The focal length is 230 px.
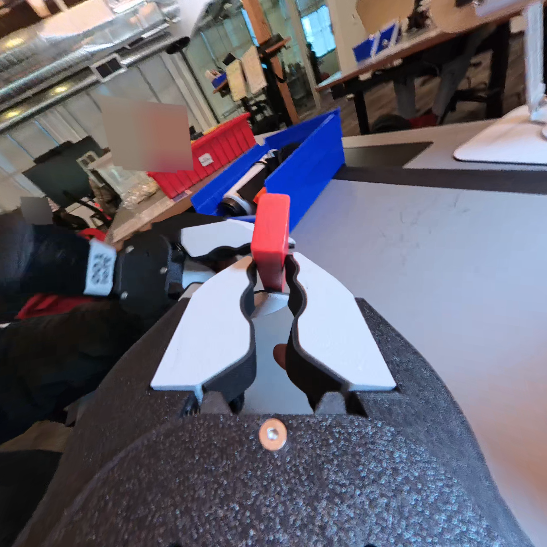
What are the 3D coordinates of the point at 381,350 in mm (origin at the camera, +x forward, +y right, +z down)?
(72, 34, 24)

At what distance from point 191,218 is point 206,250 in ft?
0.105

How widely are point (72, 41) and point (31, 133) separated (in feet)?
7.216

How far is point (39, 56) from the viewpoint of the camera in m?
3.714

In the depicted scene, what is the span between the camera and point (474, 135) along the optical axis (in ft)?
1.200

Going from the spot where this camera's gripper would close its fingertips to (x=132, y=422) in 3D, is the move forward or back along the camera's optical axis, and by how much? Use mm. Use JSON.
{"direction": "back", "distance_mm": 89}

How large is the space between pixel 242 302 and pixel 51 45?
6.202 metres

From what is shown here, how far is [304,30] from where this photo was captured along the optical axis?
4564 millimetres

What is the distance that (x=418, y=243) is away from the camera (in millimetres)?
257

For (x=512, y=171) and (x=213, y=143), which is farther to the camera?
(x=213, y=143)

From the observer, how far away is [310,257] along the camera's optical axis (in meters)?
0.325

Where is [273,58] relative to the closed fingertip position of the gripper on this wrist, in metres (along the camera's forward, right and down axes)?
(2.714, -0.005, -2.664)

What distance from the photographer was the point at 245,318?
8.4 cm

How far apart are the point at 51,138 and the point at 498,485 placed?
7571mm

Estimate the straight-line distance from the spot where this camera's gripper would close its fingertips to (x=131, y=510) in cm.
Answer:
11.8

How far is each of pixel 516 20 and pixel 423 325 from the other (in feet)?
14.862

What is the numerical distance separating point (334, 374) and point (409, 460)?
0.023m

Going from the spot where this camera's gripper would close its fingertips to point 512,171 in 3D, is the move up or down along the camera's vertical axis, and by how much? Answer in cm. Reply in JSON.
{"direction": "up", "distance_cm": 11.3}

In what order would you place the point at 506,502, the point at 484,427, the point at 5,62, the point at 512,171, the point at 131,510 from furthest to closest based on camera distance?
the point at 5,62 → the point at 512,171 → the point at 484,427 → the point at 506,502 → the point at 131,510

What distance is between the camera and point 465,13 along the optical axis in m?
0.264

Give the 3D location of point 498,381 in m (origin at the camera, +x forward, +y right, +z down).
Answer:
(0.147, 0.144, 0.069)

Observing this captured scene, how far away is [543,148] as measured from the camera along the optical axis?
0.896 feet

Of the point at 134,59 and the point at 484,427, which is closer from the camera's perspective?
the point at 484,427

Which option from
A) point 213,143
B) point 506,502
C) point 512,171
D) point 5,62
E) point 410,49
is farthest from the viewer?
point 5,62

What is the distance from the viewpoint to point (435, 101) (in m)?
1.736

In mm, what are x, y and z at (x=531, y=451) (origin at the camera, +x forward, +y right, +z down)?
(122, 137, 95)

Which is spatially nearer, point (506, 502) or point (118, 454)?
point (118, 454)
